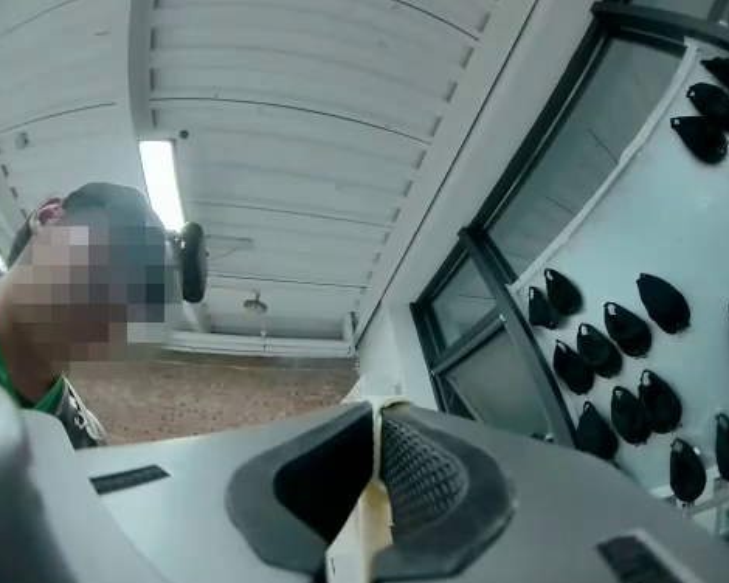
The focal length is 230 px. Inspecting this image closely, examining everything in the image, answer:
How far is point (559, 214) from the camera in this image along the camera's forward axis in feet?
3.343

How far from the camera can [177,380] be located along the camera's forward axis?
7.112 feet

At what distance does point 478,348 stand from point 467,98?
160.3 centimetres

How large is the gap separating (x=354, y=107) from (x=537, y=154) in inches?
45.17

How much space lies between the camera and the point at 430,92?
3.651 feet

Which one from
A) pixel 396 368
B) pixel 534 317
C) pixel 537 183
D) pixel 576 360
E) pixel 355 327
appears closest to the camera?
pixel 576 360

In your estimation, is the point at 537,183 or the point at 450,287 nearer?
the point at 537,183

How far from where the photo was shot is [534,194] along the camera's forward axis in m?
1.173

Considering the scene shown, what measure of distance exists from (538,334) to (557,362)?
193 mm

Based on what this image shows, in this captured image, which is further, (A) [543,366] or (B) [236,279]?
(B) [236,279]

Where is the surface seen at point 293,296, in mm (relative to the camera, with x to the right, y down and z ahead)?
(-756, 59, 2462)

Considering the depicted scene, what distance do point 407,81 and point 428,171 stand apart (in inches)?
23.25

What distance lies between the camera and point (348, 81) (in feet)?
3.428

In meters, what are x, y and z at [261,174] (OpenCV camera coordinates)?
(-0.702, -0.782, 1.416)

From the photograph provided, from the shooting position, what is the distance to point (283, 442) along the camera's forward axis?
0.221 ft

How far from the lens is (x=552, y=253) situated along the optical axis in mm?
1002

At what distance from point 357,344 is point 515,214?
2.368 metres

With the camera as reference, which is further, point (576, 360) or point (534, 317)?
point (534, 317)

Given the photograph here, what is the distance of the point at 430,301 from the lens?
2.233m

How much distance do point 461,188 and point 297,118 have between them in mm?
1102

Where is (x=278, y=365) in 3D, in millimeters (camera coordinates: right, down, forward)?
(-1036, 883, 2675)

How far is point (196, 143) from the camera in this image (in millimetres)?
1161

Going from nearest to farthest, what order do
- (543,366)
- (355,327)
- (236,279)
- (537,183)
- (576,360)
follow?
(576,360) < (543,366) < (537,183) < (236,279) < (355,327)
